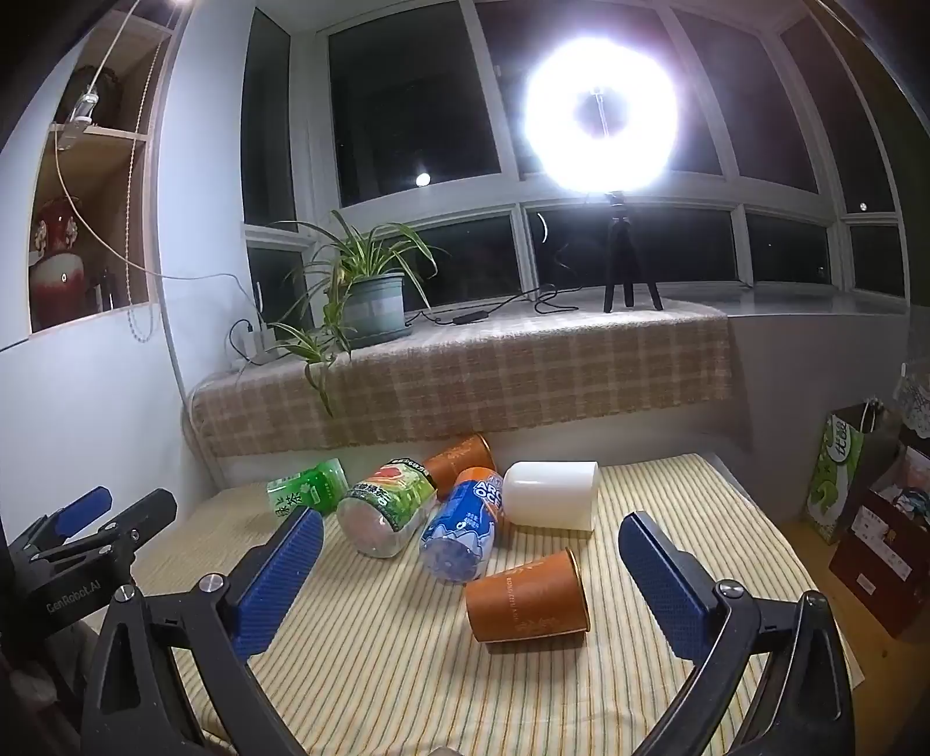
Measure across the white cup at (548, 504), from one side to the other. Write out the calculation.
Real size ≈ 7.3 cm
Edges: (546, 529), (552, 461)
Apparent size = √((552 − 546)² + (529 − 461)²) = 68 px
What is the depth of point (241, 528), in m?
0.443
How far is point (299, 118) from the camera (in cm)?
95.1
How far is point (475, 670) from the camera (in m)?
0.223
